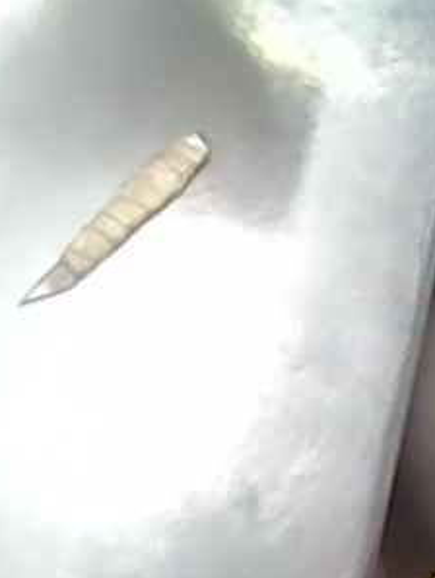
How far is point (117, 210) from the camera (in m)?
0.38
